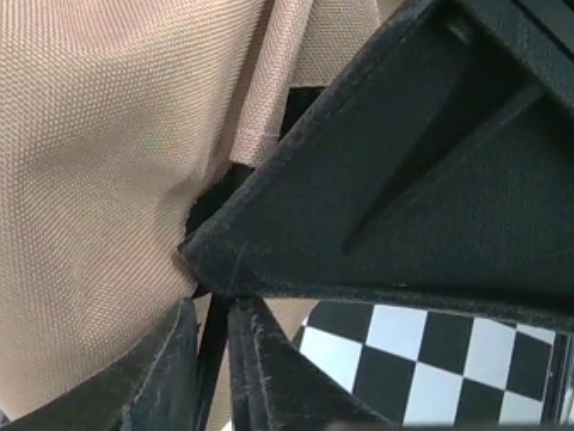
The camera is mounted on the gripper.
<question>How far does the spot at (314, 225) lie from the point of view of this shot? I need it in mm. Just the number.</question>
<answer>132</answer>
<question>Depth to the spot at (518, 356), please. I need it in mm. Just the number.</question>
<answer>399</answer>
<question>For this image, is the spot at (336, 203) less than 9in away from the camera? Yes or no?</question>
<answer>Yes.</answer>
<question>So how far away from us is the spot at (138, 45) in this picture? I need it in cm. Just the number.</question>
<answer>12.7</answer>
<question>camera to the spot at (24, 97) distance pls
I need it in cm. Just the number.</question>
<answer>12.1</answer>
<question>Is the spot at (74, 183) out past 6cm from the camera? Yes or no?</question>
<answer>Yes.</answer>
